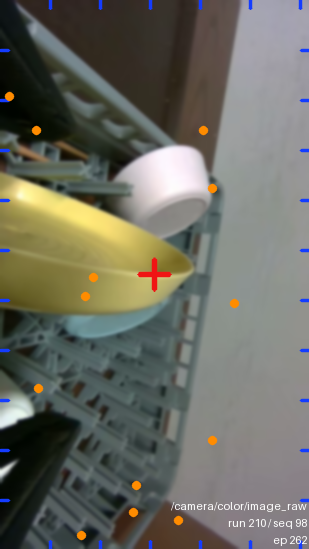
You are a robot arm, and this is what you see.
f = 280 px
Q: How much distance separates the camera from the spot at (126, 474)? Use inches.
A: 17.8 in, roughly.
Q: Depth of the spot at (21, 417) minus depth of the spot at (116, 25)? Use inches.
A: Approximately -8.6 in.
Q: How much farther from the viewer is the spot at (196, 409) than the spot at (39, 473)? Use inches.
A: 21.4 in behind.
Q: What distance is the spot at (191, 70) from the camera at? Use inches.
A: Depth: 18.2 in.
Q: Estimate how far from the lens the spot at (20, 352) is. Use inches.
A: 10.7 in.
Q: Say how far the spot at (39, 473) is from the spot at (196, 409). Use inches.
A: About 24.1 in apart.
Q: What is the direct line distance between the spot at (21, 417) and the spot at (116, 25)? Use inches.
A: It's about 15.3 in.
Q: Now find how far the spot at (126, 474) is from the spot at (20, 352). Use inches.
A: Roughly 12.7 in in a straight line.
